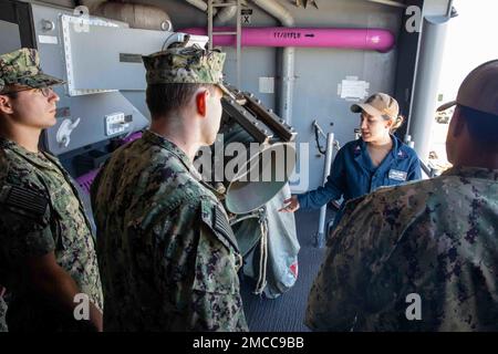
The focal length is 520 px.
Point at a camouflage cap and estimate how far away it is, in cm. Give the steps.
Location: (185, 66)
Opposite edges: (144, 64), (222, 68)
Size in pixels = √((222 - 144)² + (68 - 64)²) = 78 px
Real size ≈ 23.5 cm
Depth = focal length · real size / size in pixels = 520 · 23.5 / 78 = 156.7 cm
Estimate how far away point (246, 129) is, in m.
1.677
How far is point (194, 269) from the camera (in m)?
1.415
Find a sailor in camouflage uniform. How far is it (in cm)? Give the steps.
Location: (169, 209)
Opposite edges: (163, 329), (176, 50)
Size in pixels = √((176 - 163)² + (329 - 50)²) = 279 px
Real size ≈ 80.5 cm
Depth = focal length · real size / size in pixels = 520 · 80.5 / 279 = 150.0 cm
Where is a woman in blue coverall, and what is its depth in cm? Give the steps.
Location: (365, 159)
Opposite edges: (292, 211), (402, 117)
Size in pixels = √((402 - 292)² + (211 - 117)²) = 145 px
Real size ≈ 79.3 cm
Depth = focal length · real size / size in pixels = 520 · 79.3 / 145 = 284.4 cm
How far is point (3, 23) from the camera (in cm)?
247.9
